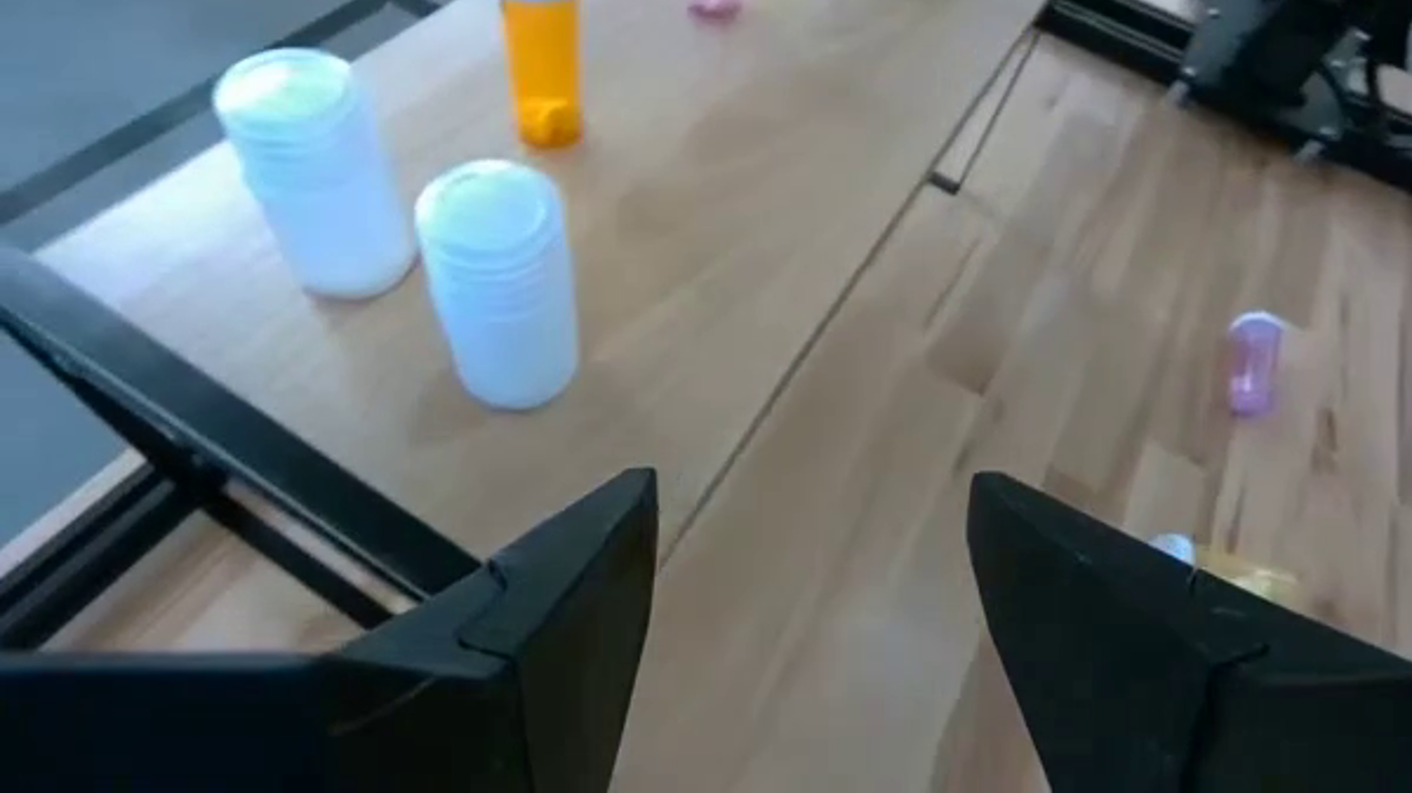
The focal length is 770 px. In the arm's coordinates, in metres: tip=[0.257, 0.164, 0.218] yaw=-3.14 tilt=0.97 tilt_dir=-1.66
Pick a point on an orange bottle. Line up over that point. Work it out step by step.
Orange bottle: pixel (547, 5)
Where the gripper would land: (703, 768)
Offset right in the image ≈ -0.069 m
Offset up in the image ≈ 0.166 m
Image right, in the arm's axes = (cos(yaw), sin(yaw)) = (cos(-3.14), sin(-3.14)) = (-1.000, -0.002)
Image up, in the arm's axes = (-sin(yaw), cos(yaw)) = (0.002, -1.000)
Move = offset right · image right + offset up · image up = -0.069 · (-1.000, -0.002) + 0.166 · (0.002, -1.000) = (0.069, -0.166) m
New position = tip + move = (0.257, 0.164) + (0.069, -0.166) = (0.326, -0.002) m
Distance to move = √(0.069² + (-0.166)²) = 0.180 m
Lined up before moving (within 0.02 m)? 0.180 ≥ 0.02, so no
